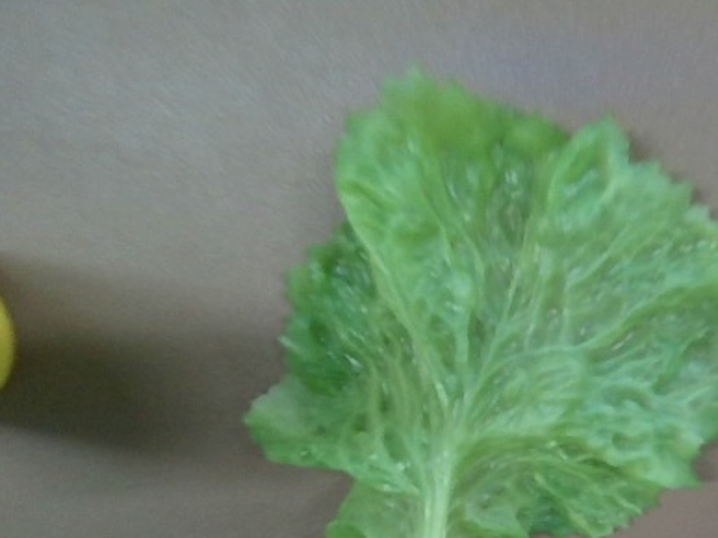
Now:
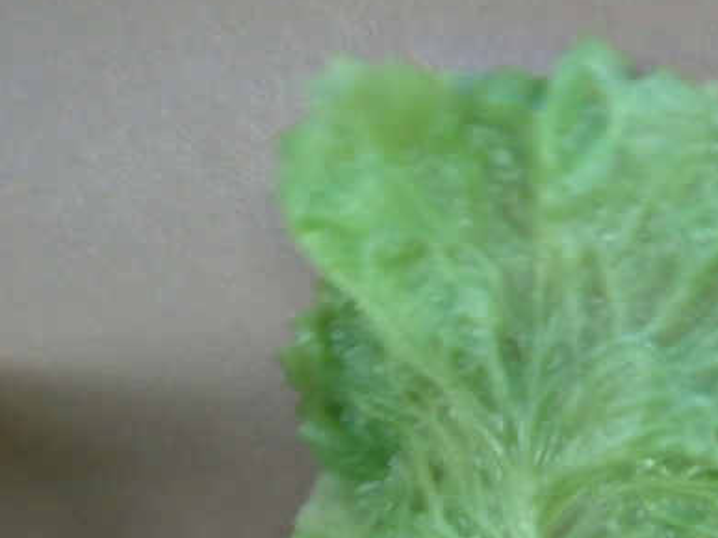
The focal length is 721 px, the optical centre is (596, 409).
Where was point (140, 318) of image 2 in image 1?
[192, 233]
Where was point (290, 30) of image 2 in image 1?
[348, 2]
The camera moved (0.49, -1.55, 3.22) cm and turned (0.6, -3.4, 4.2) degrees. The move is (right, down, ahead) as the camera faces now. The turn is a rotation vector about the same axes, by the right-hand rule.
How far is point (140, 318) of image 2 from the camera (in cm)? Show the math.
In image 1: (192, 233)
Lens distortion: small
Corrected for the turn = (192, 233) rotated by (-0.6, 3.4, -4.2) degrees = (236, 274)
Disparity in x = 236 - 140 = 96 px
Pixels from centre = 236 - 596 = -360 px
Depth = (focal length · move right - pixels from centre · move ahead) / disparity = (721 · 0.49 - (-360) · 3.22) / 96 = (353.29 - (-1159.2)) / 96 = 1512.49 / 96 = 15.8 cm
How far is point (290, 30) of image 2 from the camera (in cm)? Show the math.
In image 1: (348, 2)
Lens distortion: small
Corrected for the turn = (348, 2) rotated by (-0.6, 3.4, -4.2) degrees = (368, 37)
Disparity in x = 368 - 290 = 78 px
Pixels from centre = 368 - 596 = -228 px
Depth = (focal length · move right - pixels from centre · move ahead) / disparity = (721 · 0.49 - (-228) · 3.22) / 78 = (353.29 - (-734.16)) / 78 = 1087.45 / 78 = 13.9 cm
